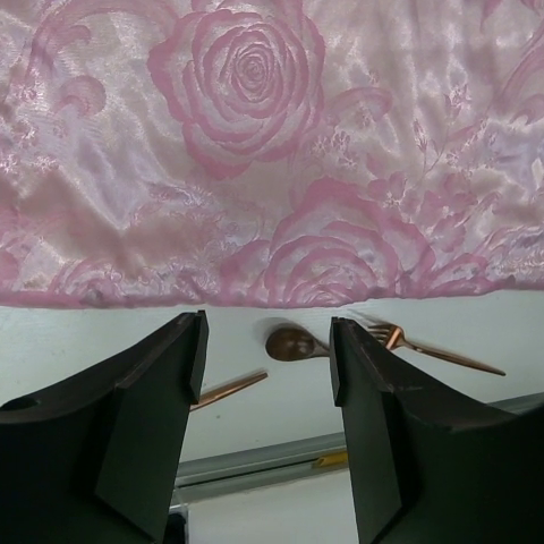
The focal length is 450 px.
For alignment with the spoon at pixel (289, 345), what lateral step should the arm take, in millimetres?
It's 10 millimetres to the right.
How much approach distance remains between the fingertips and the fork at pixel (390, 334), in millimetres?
Close to 148 millimetres.
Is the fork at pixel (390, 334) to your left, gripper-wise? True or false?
False
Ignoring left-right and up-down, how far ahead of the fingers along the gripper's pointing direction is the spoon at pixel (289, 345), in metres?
0.118 metres from the fingertips.
